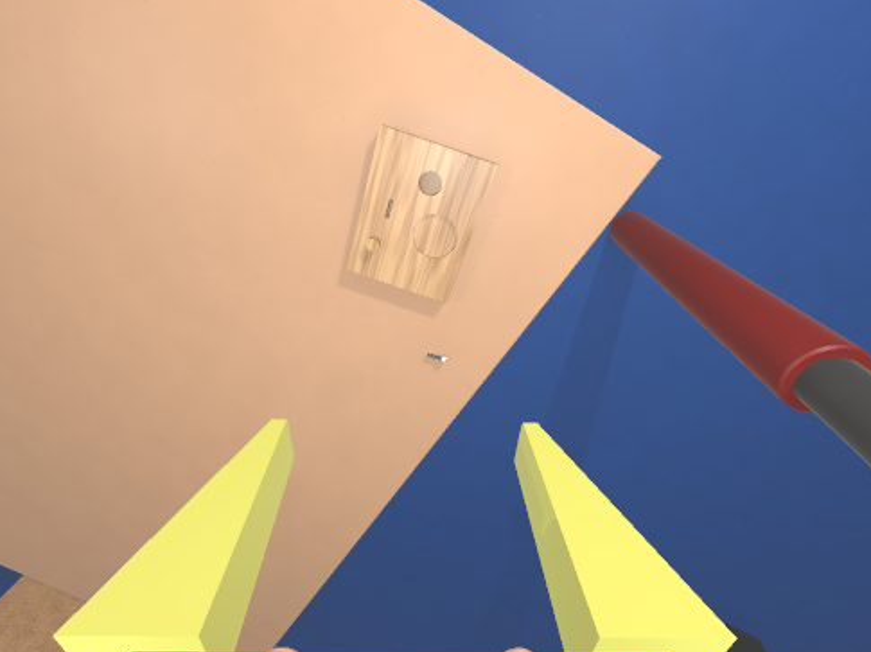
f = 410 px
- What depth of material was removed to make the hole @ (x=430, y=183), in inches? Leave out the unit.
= 0.5
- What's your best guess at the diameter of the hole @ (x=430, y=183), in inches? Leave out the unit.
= 1.0
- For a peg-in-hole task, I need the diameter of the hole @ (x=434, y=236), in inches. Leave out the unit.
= 1.9
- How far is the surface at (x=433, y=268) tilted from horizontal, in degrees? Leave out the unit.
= 1
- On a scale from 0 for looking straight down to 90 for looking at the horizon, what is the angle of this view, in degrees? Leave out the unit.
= 28
